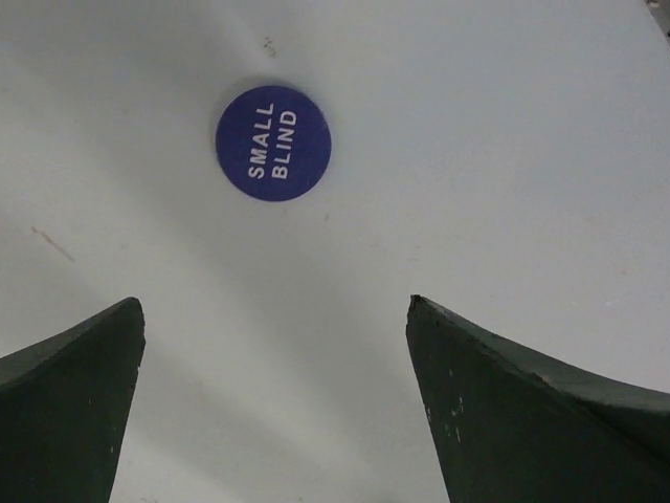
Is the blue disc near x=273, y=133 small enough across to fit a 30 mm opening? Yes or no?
No.
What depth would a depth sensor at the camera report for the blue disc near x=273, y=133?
Roughly 183 mm.
